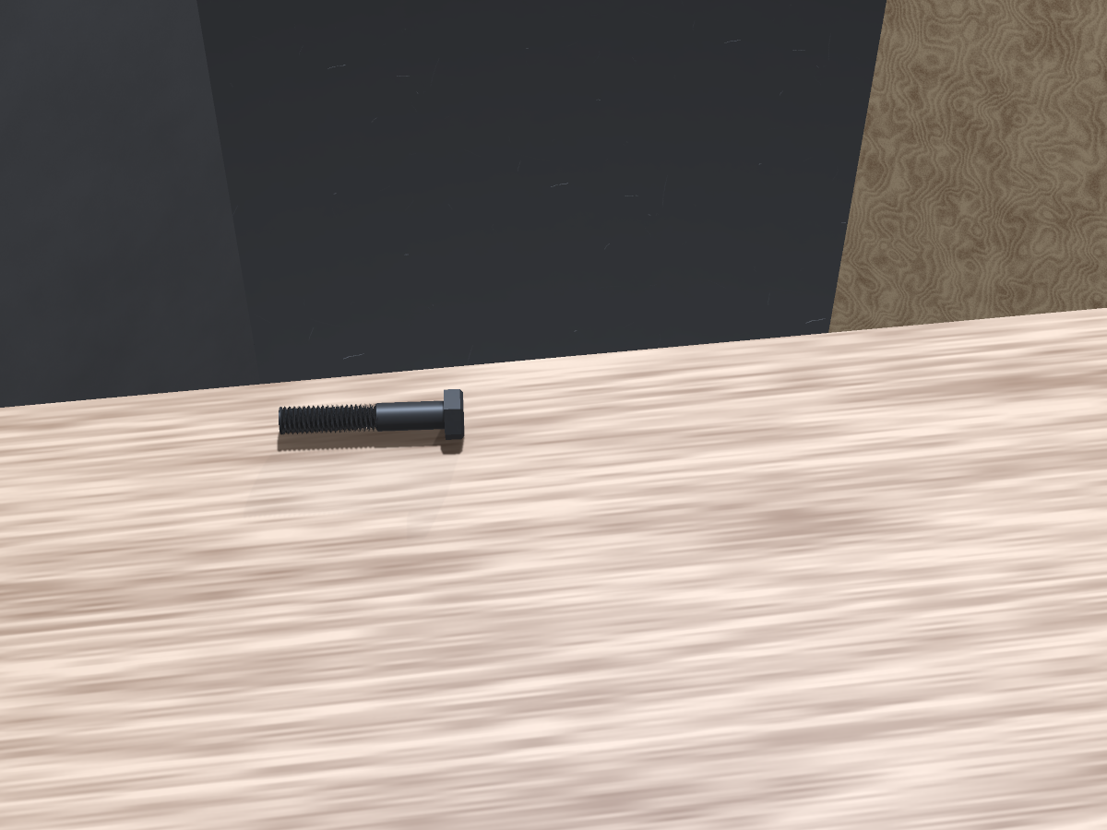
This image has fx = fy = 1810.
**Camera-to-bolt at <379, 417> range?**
~30.4 cm

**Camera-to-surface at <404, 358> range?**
~215.3 cm

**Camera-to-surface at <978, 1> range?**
~84.9 cm

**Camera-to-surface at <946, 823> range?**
~26.0 cm

